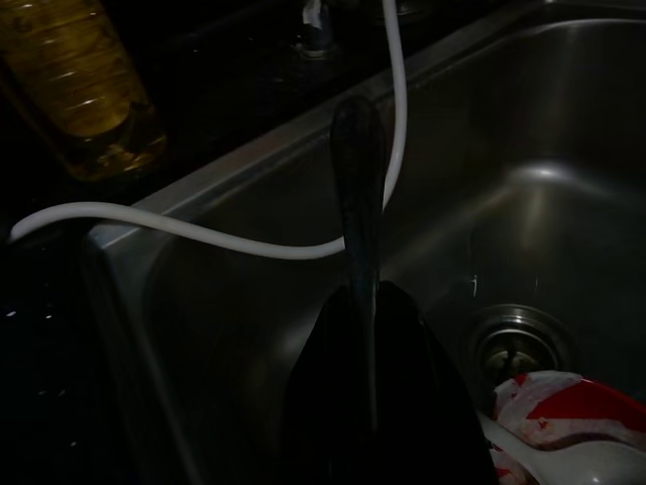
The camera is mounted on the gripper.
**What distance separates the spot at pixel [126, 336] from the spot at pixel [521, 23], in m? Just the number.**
0.468

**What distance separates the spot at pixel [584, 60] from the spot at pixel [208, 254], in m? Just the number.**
0.424

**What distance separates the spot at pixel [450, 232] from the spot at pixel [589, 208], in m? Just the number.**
0.163

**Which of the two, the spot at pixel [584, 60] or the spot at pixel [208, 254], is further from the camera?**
spot at pixel [584, 60]

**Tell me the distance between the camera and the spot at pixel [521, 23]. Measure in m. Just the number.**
0.430

